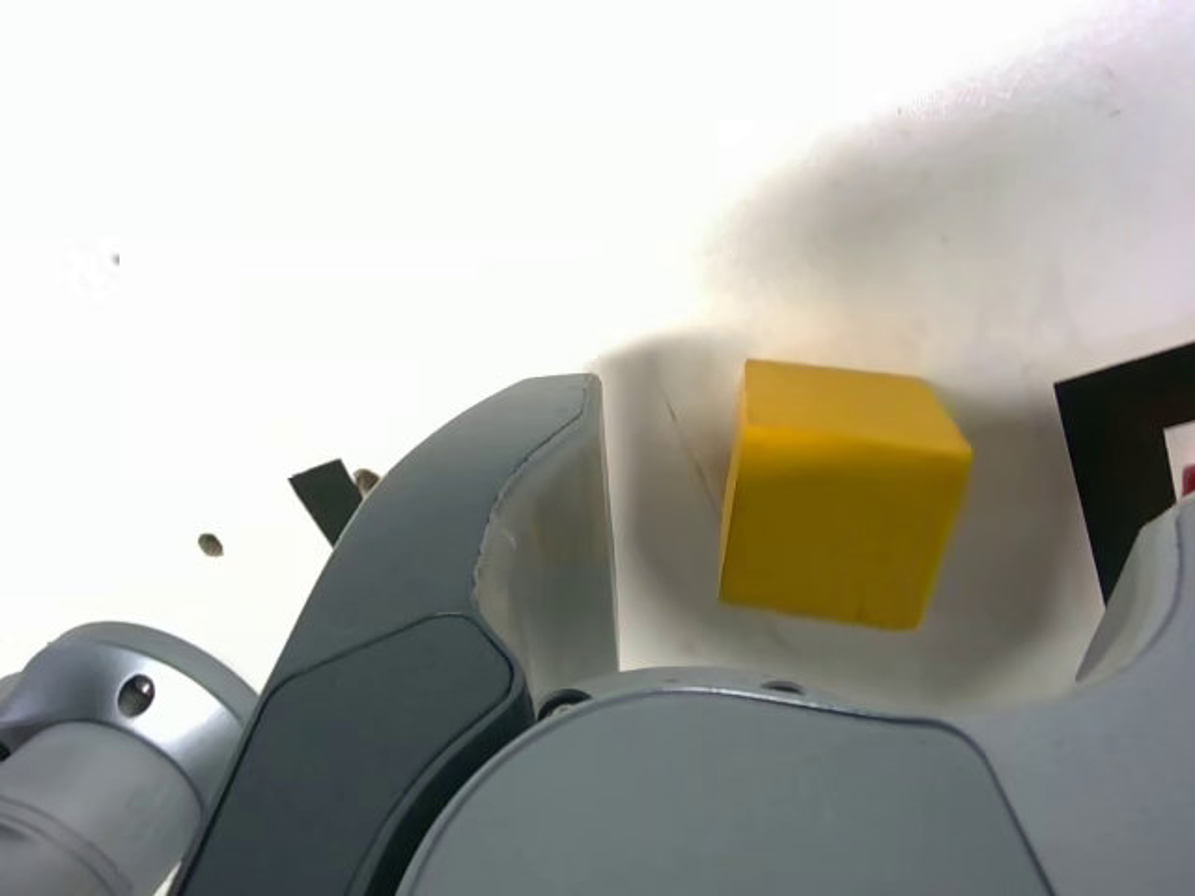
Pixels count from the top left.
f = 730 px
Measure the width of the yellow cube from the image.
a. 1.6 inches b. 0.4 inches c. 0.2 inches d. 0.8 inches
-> a
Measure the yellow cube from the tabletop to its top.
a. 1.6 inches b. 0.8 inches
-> a
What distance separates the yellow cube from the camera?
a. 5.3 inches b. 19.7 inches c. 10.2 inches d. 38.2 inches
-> a
